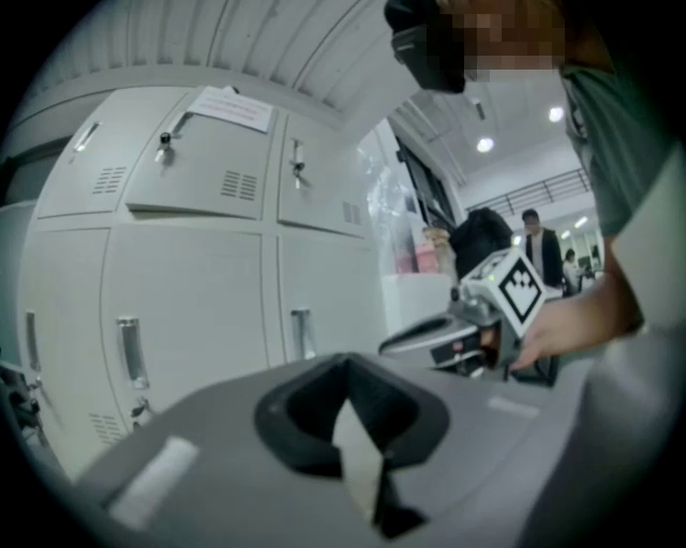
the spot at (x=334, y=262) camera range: 14.6 inches.
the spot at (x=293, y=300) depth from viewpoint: 11.6 inches.
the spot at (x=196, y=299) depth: 7.7 inches.
